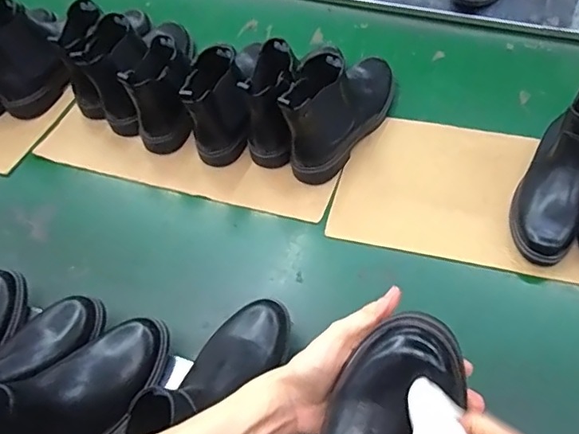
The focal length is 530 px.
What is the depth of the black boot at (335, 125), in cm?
84.7
